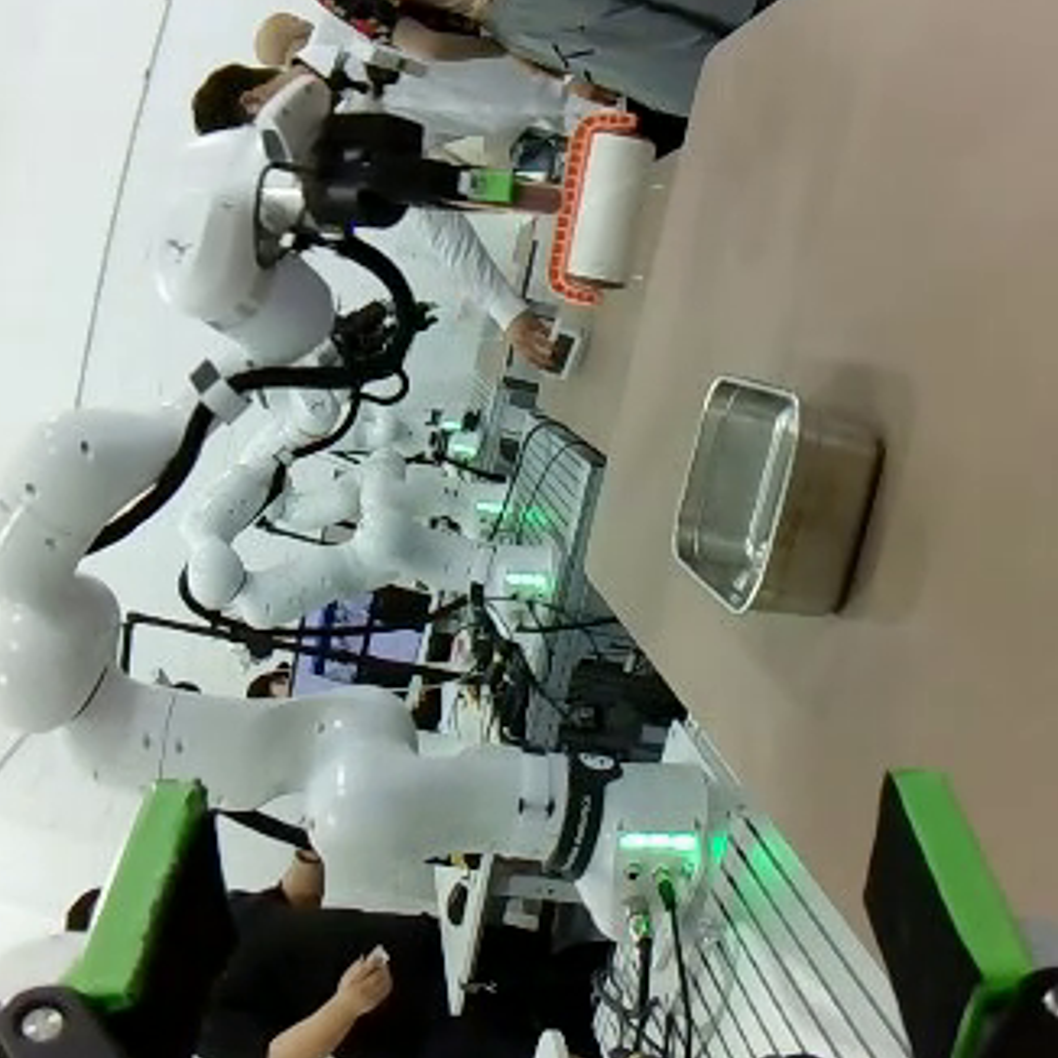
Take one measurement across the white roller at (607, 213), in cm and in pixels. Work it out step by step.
Physical size ≈ 10.2 cm
Opposite edges: (593, 280), (625, 137)
Size in the image = √((625 − 593)² + (280 − 137)²) = 147 px
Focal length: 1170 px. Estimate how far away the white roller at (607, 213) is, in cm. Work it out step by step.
Distance from the camera = focal length × physical size / size in the image = 1170 × 10.2 / 147 = 81.2 cm
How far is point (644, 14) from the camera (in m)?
2.28
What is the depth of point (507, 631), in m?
2.31
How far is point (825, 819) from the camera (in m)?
0.60
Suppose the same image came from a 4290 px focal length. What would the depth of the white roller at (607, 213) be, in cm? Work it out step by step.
Distance from the camera = focal length × physical size / size in the image = 4290 × 10.2 / 147 = 297.7 cm
